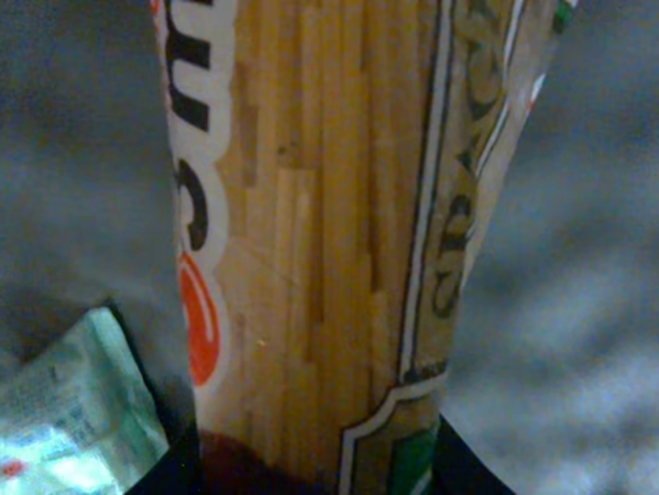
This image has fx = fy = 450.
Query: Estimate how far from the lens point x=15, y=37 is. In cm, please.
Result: The depth is 10.2 cm.
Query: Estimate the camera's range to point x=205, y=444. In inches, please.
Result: Estimated at 2.6 in.
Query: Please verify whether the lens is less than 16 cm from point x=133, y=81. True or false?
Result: true
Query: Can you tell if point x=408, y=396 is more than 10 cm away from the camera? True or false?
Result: false
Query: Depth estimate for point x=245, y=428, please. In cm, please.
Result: About 6.2 cm.
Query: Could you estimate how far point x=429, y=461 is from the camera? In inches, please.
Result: Close to 2.5 in.
